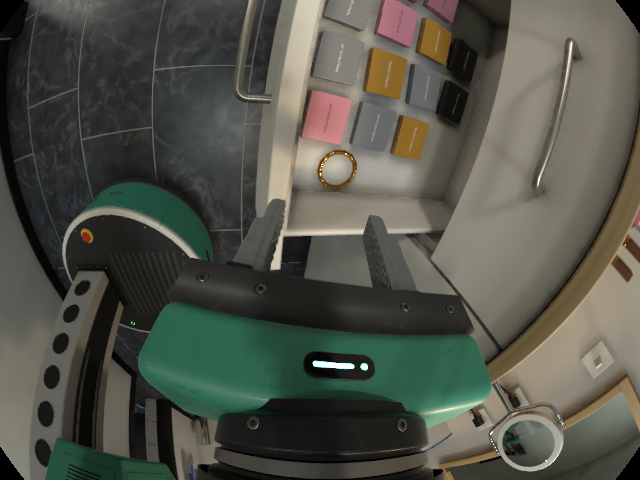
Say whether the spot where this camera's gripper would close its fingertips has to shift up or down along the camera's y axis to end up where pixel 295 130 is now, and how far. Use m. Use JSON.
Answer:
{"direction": "up", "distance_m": 0.070}

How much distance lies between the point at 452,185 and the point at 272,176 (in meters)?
0.42

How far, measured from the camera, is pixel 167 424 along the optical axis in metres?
1.57

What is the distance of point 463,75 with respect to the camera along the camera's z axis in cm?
27.6

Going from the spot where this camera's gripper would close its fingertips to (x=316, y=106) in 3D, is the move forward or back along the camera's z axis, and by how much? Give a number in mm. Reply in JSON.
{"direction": "forward", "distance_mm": 104}

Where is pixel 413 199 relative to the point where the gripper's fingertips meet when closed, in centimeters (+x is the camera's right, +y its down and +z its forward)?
(18.2, -6.6, 26.3)

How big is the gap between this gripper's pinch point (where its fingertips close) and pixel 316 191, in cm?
20.9

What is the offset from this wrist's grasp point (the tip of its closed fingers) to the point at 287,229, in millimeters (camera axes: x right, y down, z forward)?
(-41, 3, 97)

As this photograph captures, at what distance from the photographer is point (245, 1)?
0.39 metres

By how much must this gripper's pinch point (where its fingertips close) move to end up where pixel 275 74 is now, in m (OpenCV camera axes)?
(-0.045, -0.136, 0.005)

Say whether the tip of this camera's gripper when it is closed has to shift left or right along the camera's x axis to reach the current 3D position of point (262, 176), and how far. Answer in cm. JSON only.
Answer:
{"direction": "left", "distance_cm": 6.7}

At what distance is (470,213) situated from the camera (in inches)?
9.66

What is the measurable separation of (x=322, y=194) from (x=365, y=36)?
25.7 centimetres

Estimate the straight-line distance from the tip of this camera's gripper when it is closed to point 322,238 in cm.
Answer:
59.6

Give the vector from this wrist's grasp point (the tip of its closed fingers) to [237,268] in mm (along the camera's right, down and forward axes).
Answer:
(-33, 25, -87)

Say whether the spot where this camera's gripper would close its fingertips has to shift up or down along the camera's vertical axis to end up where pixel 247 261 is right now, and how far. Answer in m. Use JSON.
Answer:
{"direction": "down", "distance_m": 0.025}

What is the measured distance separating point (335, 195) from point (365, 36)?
257mm

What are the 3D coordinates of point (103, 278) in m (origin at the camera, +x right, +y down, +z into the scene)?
(-0.651, 0.116, 0.465)

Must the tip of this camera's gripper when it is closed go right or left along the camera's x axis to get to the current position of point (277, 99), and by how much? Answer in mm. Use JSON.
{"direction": "left", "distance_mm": 36}

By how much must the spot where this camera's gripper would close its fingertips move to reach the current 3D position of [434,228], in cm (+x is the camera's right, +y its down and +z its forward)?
(18.1, -0.3, 17.6)
